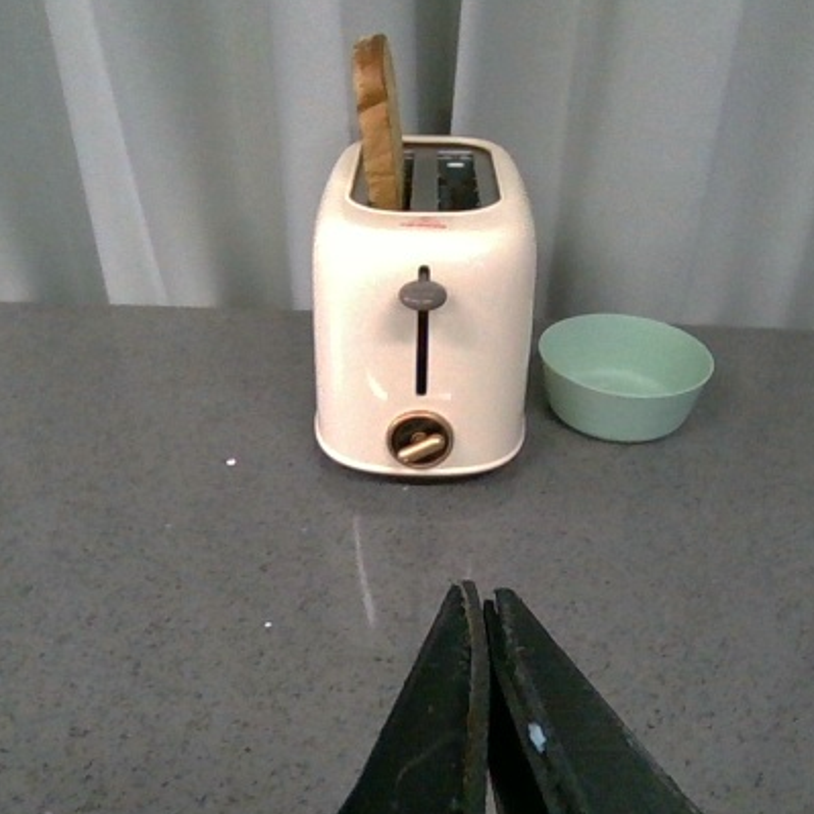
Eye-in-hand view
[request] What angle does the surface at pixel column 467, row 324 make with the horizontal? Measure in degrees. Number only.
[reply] 89
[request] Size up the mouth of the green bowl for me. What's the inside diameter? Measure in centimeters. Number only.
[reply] 12
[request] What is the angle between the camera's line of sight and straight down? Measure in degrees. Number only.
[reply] 59
